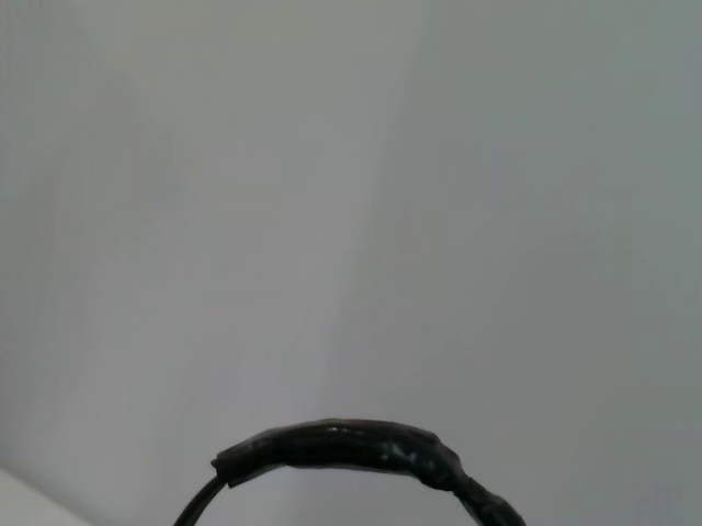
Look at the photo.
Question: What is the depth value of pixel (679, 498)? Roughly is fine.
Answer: Roughly 344 millimeters

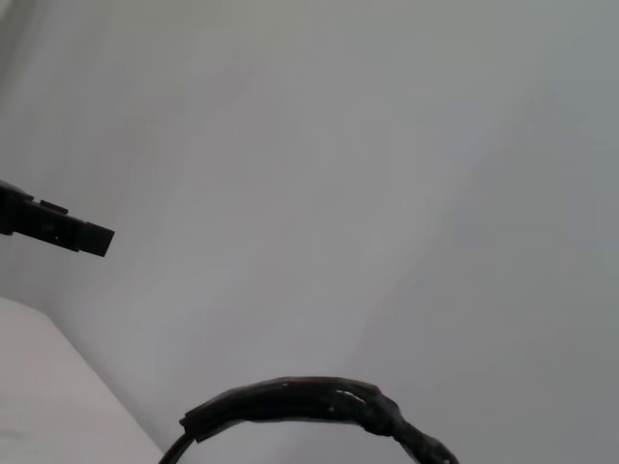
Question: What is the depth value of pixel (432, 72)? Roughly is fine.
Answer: Roughly 476 millimeters

